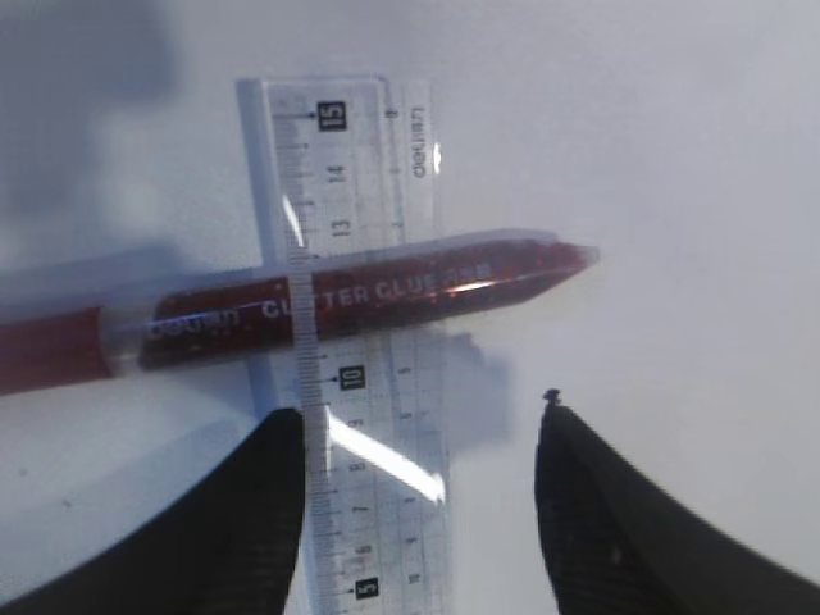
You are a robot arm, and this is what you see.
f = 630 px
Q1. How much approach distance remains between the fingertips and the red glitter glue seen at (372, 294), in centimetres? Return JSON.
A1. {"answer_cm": 1.1}

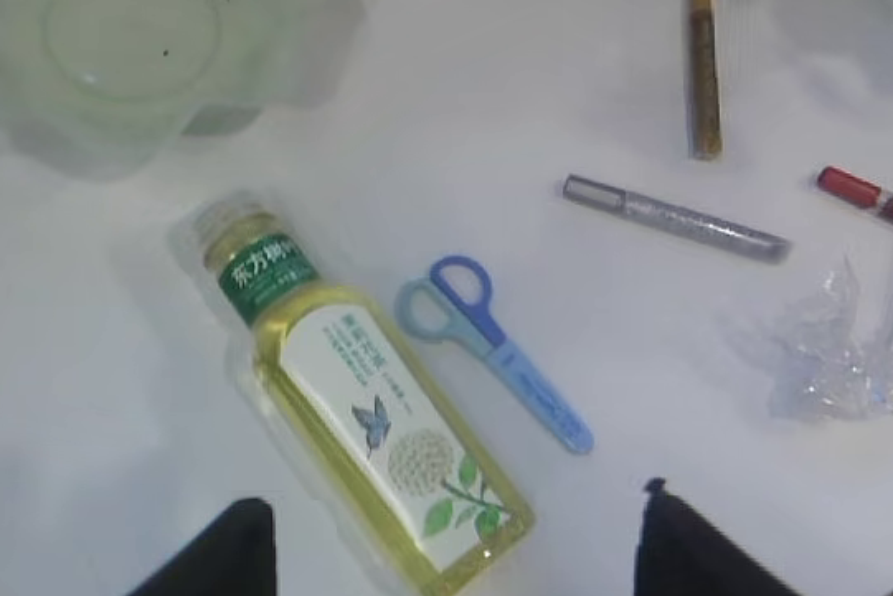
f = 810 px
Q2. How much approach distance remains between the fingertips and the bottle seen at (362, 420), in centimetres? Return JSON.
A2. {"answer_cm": 20.1}

